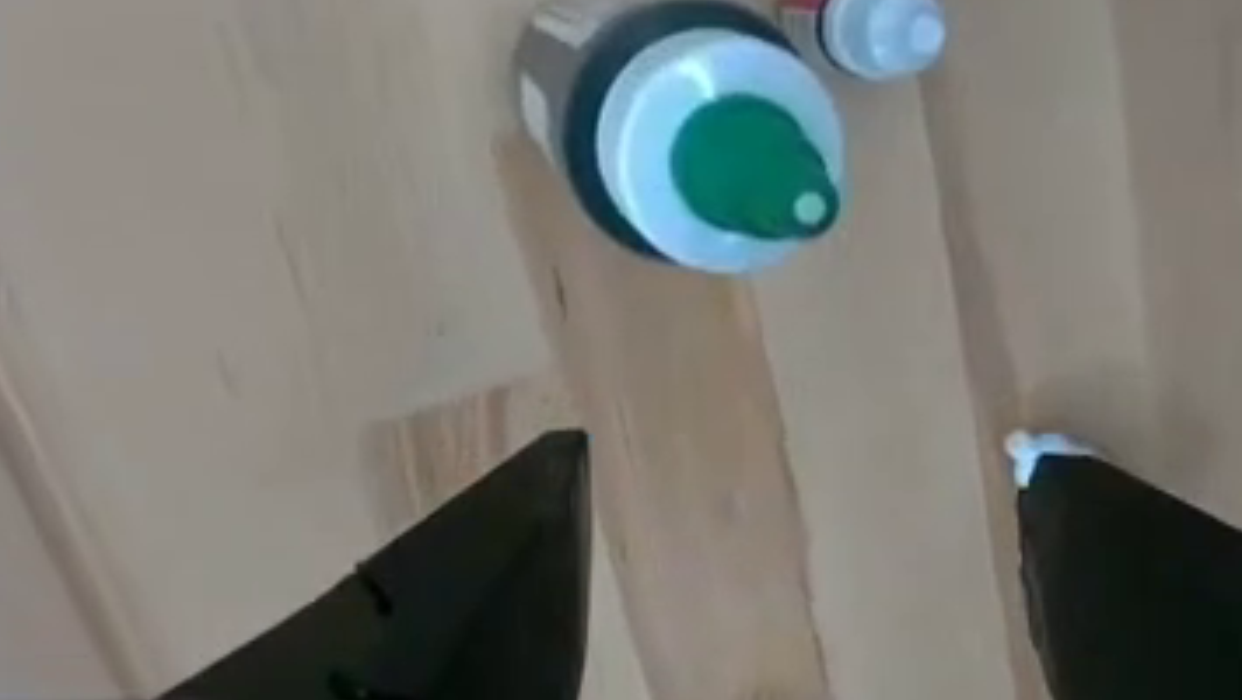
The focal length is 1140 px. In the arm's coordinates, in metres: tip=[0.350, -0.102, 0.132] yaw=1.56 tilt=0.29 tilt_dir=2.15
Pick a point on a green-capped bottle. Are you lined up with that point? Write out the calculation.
Green-capped bottle: pixel (704, 176)
Spot straight below the gripper: (619, 276)
Error right in the image ≈ -0.006 m, ignoring height (the point only appears right of the landing spot because of the viewpoint)
Error up in the image ≈ 0.029 m
Image right, in the arm's axes = (cos(yaw), sin(yaw)) = (cos(1.56), sin(1.56)) = (0.011, 1.000)
Image up, in the arm's axes = (-sin(yaw), cos(yaw)) = (-1.000, 0.011)
Move = error right × image right + error up × image up = -0.006 × (0.011, 1.000) + 0.029 × (-1.000, 0.011) = (-0.029, -0.006) m
Target = tip + move = (0.350, -0.102) + (-0.029, -0.006) = (0.321, -0.108) m
Distance to move = √((-0.029)² + (-0.006)²) = 0.030 m
Lined up (within 0.02 m)? 0.030 ≥ 0.02, so no
